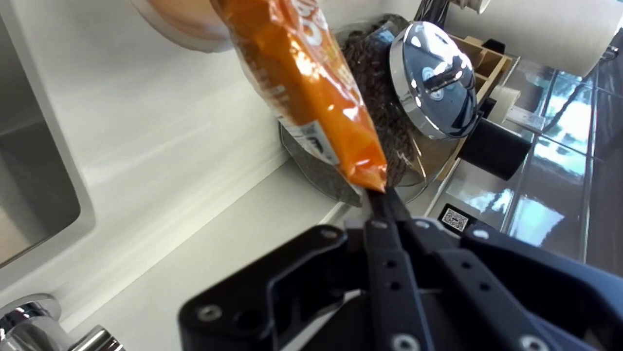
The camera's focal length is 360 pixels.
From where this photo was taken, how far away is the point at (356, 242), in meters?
0.125 meters
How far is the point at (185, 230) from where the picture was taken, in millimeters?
396 millimeters
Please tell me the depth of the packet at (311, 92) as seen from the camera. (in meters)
0.132 meters
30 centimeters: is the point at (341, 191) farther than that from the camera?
yes
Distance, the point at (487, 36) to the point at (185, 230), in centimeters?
66.1 centimeters
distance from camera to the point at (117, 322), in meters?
0.335 meters
